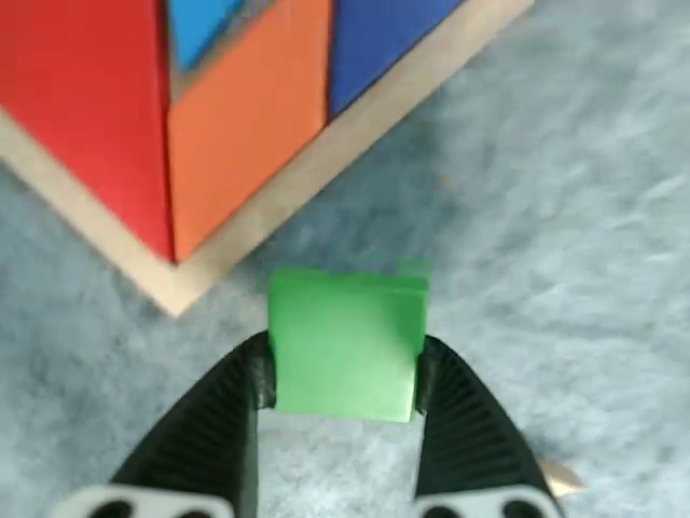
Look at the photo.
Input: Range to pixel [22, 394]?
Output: Around 0.140 m
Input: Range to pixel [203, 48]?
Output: Around 0.105 m
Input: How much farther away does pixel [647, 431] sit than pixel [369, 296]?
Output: Around 0.041 m
